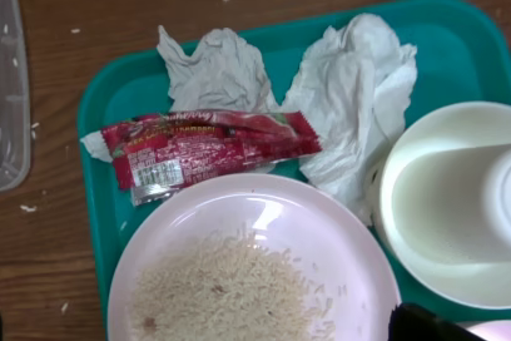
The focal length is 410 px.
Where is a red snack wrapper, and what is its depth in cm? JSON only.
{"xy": [177, 148], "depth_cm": 27.0}
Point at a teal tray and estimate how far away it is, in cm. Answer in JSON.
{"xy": [466, 70], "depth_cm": 29.1}
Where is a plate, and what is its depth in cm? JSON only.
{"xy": [297, 221], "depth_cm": 27.8}
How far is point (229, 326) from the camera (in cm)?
27.3
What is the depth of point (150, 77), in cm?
30.5
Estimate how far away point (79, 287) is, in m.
0.29
